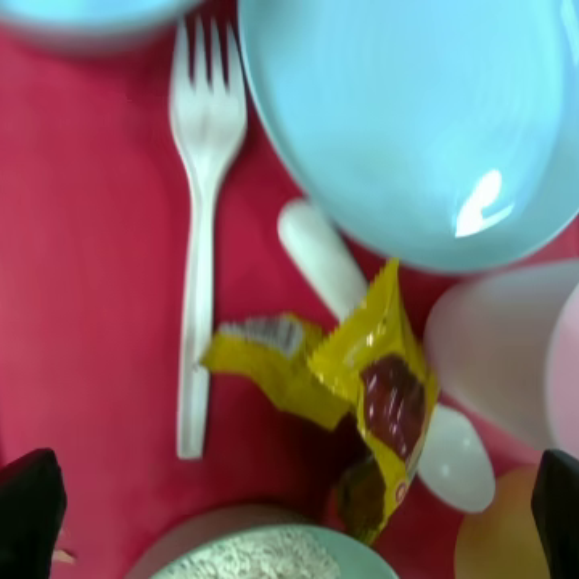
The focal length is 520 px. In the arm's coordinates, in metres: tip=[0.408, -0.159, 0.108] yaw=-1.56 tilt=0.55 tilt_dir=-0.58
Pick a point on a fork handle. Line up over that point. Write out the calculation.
Fork handle: at (197, 312)
Where the gripper would land: (208, 376)
Error right in the image ≈ -0.005 m
Error up in the image ≈ 0.024 m
Image right, in the arm's axes = (cos(yaw), sin(yaw)) = (cos(-1.56), sin(-1.56)) = (0.011, -1.000)
Image up, in the arm's axes = (-sin(yaw), cos(yaw)) = (1.000, 0.011)
Move = error right × image right + error up × image up = -0.005 × (0.011, -1.000) + 0.024 × (1.000, 0.011) = (0.024, 0.005) m
Target = tip + move = (0.408, -0.159) + (0.024, 0.005) = (0.432, -0.154) m
Distance to move = √(0.024² + 0.005²) = 0.025 m
Lined up already (within 0.02 m)? 0.025 ≥ 0.02, so no
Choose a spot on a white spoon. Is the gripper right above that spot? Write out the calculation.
White spoon: at (454, 467)
Where the gripper would land: (208, 376)
Error right in the image ≈ 0.110 m
Error up in the image ≈ -0.046 m
Image right, in the arm's axes = (cos(yaw), sin(yaw)) = (cos(-1.56), sin(-1.56)) = (0.011, -1.000)
Image up, in the arm's axes = (-sin(yaw), cos(yaw)) = (1.000, 0.011)
Move = error right × image right + error up × image up = 0.110 × (0.011, -1.000) + (-0.046) × (1.000, 0.011) = (-0.045, -0.111) m
Target = tip + move = (0.408, -0.159) + (-0.045, -0.111) = (0.363, -0.270) m
Distance to move = √((-0.045)² + (-0.111)²) = 0.120 m
Lined up (within 0.02 m)? 0.120 ≥ 0.02, so no
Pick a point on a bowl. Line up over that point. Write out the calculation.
Bowl: at (439, 103)
Where the gripper would land: (208, 376)
Error right in the image ≈ 0.102 m
Error up in the image ≈ 0.116 m
Image right, in the arm's axes = (cos(yaw), sin(yaw)) = (cos(-1.56), sin(-1.56)) = (0.011, -1.000)
Image up, in the arm's axes = (-sin(yaw), cos(yaw)) = (1.000, 0.011)
Move = error right × image right + error up × image up = 0.102 × (0.011, -1.000) + 0.116 × (1.000, 0.011) = (0.117, -0.101) m
Target = tip + move = (0.408, -0.159) + (0.117, -0.101) = (0.525, -0.260) m
Distance to move = √(0.117² + (-0.101)²) = 0.155 m
Lined up already (within 0.02 m)? 0.155 ≥ 0.02, so no
